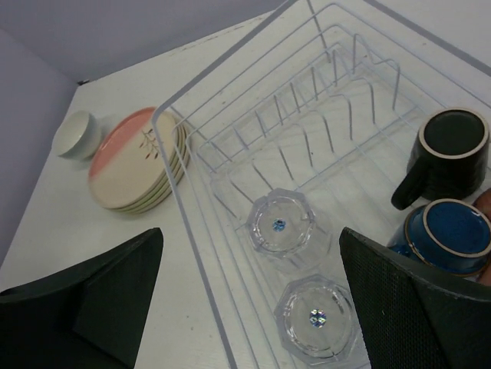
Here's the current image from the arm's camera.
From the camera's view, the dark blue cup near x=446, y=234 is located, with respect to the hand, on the right.
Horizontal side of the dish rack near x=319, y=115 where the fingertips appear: left
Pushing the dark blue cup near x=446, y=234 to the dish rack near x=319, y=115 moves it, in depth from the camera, farther
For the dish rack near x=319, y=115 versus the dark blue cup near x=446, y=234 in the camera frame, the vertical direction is up.
